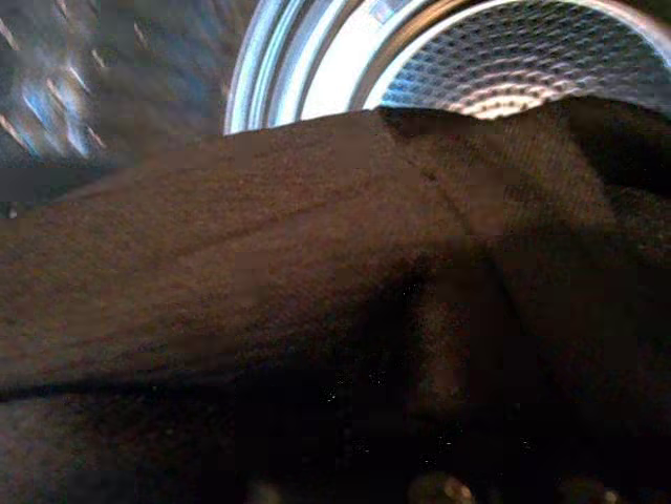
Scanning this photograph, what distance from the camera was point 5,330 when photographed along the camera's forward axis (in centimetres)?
6.2

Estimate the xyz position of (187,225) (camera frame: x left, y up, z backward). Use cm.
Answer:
(2.3, 0.3, -6.5)

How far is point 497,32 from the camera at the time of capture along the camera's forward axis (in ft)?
1.37

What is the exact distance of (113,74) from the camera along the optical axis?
1.242 ft

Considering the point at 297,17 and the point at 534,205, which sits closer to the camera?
the point at 534,205

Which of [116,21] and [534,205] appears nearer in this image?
[534,205]

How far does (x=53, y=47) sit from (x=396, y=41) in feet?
1.04

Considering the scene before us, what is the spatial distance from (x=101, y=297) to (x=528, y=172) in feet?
0.24

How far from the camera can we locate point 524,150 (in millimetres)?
76

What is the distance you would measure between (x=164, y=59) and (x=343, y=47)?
7.10 inches

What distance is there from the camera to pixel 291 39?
43.5 cm

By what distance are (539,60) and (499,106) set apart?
5.6cm

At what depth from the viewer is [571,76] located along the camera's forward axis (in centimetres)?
41.0

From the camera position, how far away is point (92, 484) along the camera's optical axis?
0.197 ft

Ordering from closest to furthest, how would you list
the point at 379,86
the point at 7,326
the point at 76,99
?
1. the point at 7,326
2. the point at 76,99
3. the point at 379,86

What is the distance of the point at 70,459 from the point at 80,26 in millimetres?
404

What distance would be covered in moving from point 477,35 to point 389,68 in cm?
9.4

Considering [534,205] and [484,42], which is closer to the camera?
[534,205]

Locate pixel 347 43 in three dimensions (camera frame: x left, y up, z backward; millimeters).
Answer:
(-13, 214, -444)

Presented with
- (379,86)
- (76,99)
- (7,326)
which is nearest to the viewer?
(7,326)

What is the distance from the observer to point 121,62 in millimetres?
381

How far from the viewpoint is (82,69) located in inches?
14.28

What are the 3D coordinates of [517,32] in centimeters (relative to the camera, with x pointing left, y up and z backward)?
(-17.7, 20.9, -41.0)
